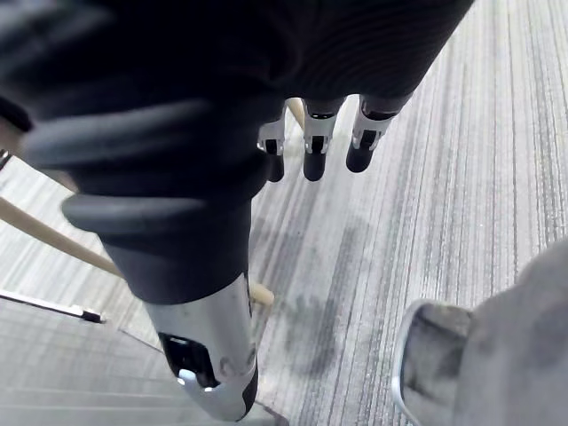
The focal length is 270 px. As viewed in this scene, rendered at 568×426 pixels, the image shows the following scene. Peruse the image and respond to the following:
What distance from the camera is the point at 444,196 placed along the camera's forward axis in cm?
40.0

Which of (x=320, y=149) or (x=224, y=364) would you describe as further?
(x=320, y=149)

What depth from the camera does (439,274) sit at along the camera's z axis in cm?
35.5

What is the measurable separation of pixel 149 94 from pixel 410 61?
5.9cm

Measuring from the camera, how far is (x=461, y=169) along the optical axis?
40.8 cm

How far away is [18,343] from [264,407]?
1.037ft

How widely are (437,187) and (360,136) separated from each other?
336 millimetres

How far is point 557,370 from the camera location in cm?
16.1

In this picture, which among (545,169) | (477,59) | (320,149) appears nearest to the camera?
(320,149)

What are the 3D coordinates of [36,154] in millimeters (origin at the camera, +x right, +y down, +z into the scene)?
(-38, -11, 42)

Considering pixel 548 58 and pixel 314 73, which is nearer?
pixel 314 73

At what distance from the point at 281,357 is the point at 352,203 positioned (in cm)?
27.6

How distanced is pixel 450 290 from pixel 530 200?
0.16 meters

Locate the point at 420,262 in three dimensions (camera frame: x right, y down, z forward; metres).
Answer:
(0.199, 0.055, 0.374)

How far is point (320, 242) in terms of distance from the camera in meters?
0.46

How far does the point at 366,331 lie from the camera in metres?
0.36

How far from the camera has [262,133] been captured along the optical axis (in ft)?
0.44

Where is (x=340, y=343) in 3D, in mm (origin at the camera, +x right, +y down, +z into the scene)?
(87, 168, 374)

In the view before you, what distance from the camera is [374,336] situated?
357 millimetres

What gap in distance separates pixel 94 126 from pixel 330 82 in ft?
0.17

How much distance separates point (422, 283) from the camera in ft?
1.18

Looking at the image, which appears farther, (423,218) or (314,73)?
(423,218)

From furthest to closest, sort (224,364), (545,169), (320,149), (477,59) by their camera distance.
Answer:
(477,59) → (545,169) → (320,149) → (224,364)
